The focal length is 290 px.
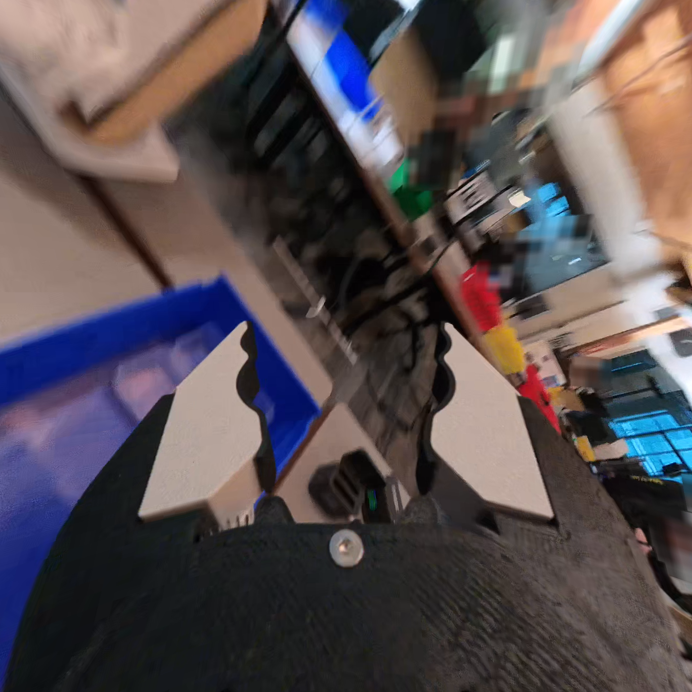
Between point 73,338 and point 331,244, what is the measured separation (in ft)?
6.83

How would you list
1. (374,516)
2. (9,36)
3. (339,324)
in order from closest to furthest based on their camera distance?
(9,36), (374,516), (339,324)

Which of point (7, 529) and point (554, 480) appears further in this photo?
point (7, 529)

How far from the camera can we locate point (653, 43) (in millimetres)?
3511

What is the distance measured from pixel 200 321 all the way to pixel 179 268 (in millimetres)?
98

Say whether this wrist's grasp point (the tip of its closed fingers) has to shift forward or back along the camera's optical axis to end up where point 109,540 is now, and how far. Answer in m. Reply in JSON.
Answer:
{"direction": "back", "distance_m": 0.099}

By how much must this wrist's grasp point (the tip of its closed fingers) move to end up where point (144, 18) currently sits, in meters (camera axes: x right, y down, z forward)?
(-0.183, -0.283, 0.110)

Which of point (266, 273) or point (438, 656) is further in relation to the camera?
point (266, 273)

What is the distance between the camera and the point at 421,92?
3.990ft

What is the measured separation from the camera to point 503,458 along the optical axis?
69 mm

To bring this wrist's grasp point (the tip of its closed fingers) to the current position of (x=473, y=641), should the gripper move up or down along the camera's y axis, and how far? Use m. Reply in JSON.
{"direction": "down", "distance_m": 0.055}

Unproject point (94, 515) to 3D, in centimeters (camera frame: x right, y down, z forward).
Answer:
(-5.0, 3.4, 5.8)

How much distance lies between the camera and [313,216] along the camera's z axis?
7.111ft

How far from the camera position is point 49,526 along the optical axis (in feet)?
0.79

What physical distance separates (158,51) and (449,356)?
385 millimetres

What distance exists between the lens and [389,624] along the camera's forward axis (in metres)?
0.04

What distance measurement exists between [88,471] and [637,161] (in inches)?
291.25

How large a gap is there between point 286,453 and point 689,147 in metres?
6.39

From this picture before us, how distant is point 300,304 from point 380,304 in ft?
1.82

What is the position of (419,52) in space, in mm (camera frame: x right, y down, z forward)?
(291, -1163, 1150)

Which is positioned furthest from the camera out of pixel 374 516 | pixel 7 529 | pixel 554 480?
pixel 374 516

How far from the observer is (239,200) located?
5.536 ft

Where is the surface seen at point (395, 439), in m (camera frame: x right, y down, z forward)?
(0.331, 0.628, 1.951)

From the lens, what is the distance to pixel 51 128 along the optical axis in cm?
35.3

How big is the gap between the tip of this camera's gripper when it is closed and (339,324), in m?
1.85

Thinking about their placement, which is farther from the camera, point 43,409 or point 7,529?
point 43,409

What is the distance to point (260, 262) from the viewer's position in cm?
163.6
